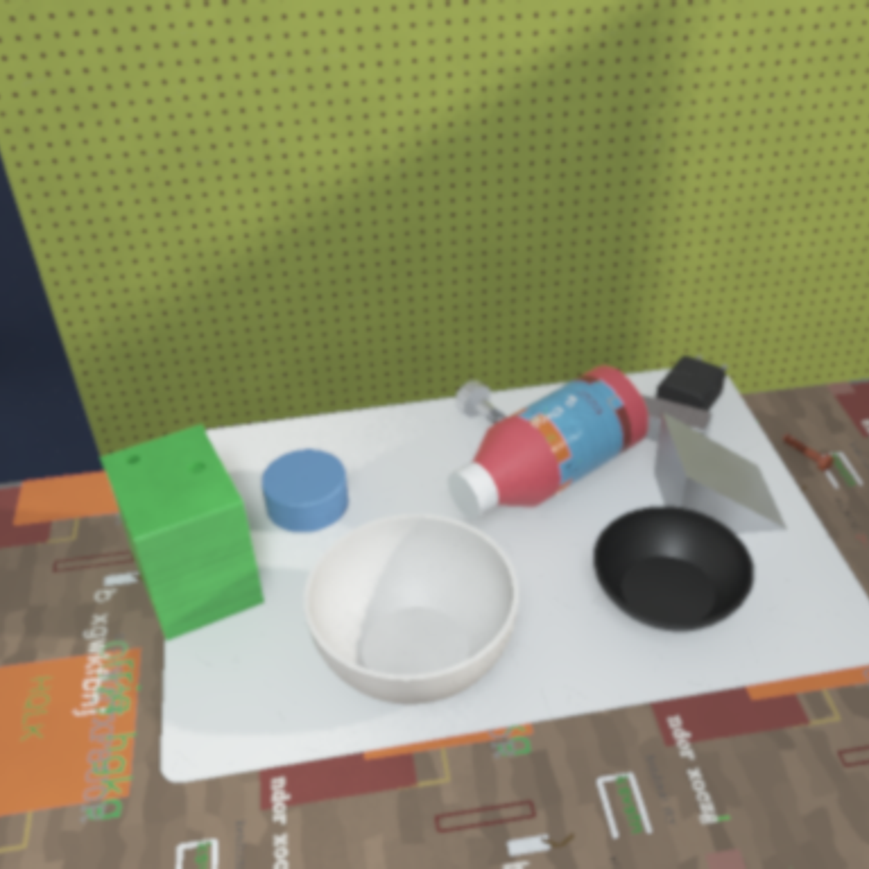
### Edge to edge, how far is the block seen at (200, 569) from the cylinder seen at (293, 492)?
2.4 centimeters

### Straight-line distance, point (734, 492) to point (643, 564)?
7.0 centimeters

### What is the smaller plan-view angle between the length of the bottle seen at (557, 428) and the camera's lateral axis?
38°

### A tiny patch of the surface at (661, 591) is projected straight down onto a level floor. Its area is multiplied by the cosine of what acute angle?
0°

